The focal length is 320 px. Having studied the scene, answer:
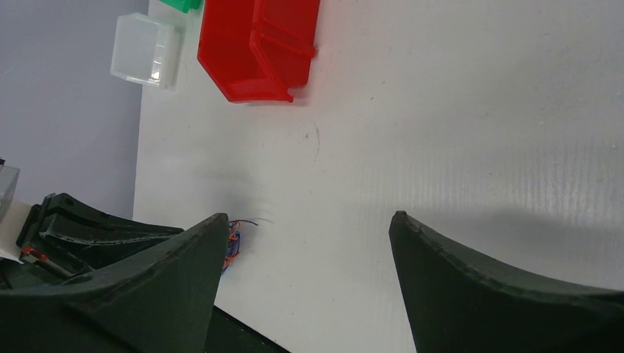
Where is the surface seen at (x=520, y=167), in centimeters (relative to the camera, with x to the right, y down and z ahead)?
(13.4, -0.5, 19.7)

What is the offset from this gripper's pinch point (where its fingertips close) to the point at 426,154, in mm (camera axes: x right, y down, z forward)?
(92, -34, 93)

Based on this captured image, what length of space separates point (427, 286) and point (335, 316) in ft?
0.721

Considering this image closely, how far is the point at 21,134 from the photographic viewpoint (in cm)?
67.8

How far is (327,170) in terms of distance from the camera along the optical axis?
317 millimetres

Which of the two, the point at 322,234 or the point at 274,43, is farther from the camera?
the point at 322,234

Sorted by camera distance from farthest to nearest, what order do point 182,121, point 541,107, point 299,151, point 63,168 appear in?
point 63,168
point 182,121
point 299,151
point 541,107

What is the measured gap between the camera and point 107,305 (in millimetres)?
61

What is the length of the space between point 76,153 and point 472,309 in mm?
891

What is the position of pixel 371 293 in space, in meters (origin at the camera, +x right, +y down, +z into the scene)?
(0.054, 0.102, 0.271)

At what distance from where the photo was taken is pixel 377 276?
0.268 meters

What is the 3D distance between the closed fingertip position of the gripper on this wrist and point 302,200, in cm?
18.9

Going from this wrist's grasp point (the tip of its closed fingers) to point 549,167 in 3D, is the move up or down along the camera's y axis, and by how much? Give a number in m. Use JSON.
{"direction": "up", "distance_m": 0.022}

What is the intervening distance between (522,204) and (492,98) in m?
0.072

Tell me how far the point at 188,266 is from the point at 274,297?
0.288 meters

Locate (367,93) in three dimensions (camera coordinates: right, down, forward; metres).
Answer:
(0.053, -0.073, 0.286)

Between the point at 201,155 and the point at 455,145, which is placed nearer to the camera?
the point at 455,145

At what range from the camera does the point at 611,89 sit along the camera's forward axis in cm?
17.0

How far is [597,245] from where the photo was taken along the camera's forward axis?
17.0 cm

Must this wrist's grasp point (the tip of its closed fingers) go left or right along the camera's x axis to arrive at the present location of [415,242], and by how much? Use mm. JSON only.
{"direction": "right", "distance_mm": 40}

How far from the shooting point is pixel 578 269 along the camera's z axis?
0.574 feet

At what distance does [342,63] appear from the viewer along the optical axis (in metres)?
0.309

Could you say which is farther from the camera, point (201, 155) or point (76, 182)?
point (76, 182)

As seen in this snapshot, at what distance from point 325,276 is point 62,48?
2.672ft

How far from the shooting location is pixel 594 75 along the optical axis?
175 mm

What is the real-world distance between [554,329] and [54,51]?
3.140ft

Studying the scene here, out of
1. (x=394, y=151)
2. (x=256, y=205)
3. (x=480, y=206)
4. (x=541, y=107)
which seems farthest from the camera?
(x=256, y=205)
